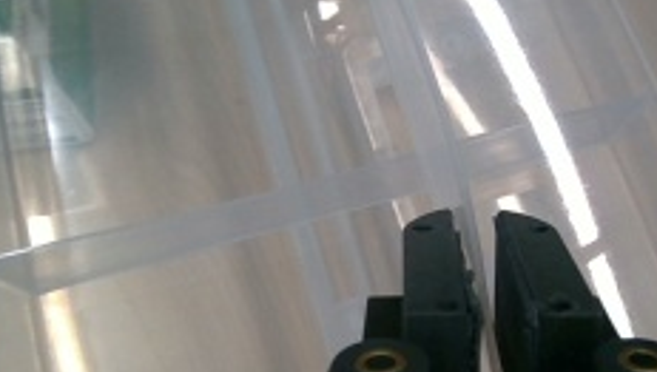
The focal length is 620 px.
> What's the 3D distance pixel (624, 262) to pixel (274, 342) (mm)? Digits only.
156
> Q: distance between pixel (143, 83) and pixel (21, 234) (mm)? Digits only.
82
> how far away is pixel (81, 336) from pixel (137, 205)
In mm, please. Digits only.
57
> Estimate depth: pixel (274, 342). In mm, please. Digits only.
256
